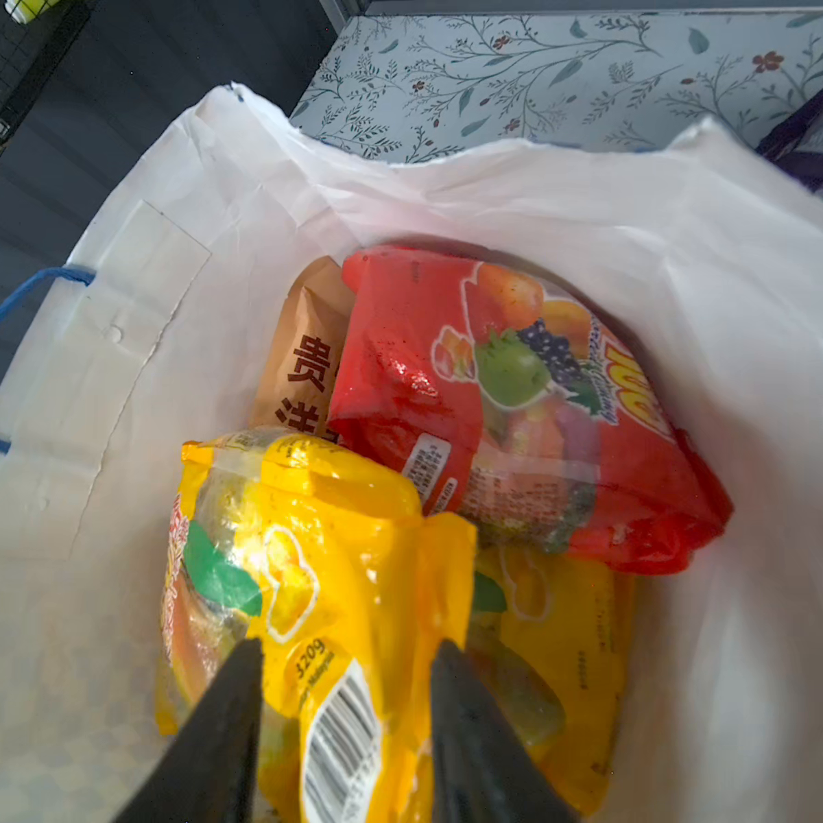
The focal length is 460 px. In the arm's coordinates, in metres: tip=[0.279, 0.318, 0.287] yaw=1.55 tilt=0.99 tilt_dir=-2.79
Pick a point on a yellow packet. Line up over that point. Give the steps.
Yellow packet: pixel (313, 564)
Where the gripper would land: (389, 656)
Error right in the image ≈ -0.022 m
Error up in the image ≈ 0.022 m
Image right, in the arm's axes = (cos(yaw), sin(yaw)) = (cos(1.55), sin(1.55)) = (0.021, 1.000)
Image up, in the arm's axes = (-sin(yaw), cos(yaw)) = (-1.000, 0.021)
Move = error right · image right + error up · image up = -0.022 · (0.021, 1.000) + 0.022 · (-1.000, 0.021) = (-0.022, -0.022) m
Target = tip + move = (0.279, 0.318) + (-0.022, -0.022) = (0.257, 0.296) m
Length of the move = √((-0.022)² + (-0.022)²) = 0.031 m
Lined up before moving (within 0.02 m)? 0.031 ≥ 0.02, so no
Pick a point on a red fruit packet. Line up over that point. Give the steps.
Red fruit packet: pixel (491, 392)
Where the gripper would land: (389, 656)
Error right in the image ≈ 0.023 m
Error up in the image ≈ 0.086 m
Image right, in the arm's axes = (cos(yaw), sin(yaw)) = (cos(1.55), sin(1.55)) = (0.021, 1.000)
Image up, in the arm's axes = (-sin(yaw), cos(yaw)) = (-1.000, 0.021)
Move = error right · image right + error up · image up = 0.023 · (0.021, 1.000) + 0.086 · (-1.000, 0.021) = (-0.086, 0.025) m
Target = tip + move = (0.279, 0.318) + (-0.086, 0.025) = (0.193, 0.343) m
Length of the move = √((-0.086)² + 0.025²) = 0.090 m
Lined up before moving (within 0.02 m)? 0.090 ≥ 0.02, so no
